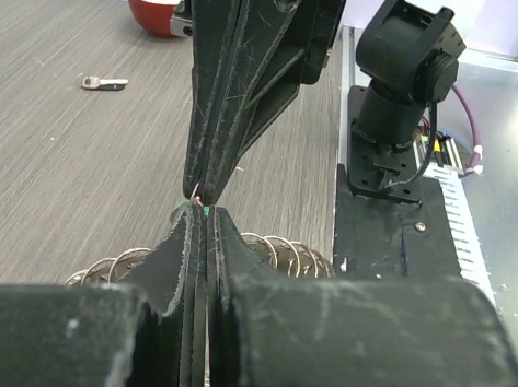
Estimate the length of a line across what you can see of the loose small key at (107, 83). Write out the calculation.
True span ≈ 5.6 cm
Endpoints: (80, 83), (127, 83)
Span in the image = 127 - 80 = 47 px
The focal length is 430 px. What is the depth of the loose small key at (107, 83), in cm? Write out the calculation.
Distance from the camera = focal length × true span / span in the image = 430 × 5.6 / 47 = 51.2 cm
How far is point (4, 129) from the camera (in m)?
0.44
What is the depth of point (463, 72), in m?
0.62
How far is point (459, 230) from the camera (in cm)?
38.9
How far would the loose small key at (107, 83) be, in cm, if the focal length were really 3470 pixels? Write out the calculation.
Distance from the camera = focal length × true span / span in the image = 3470 × 5.6 / 47 = 413.4 cm
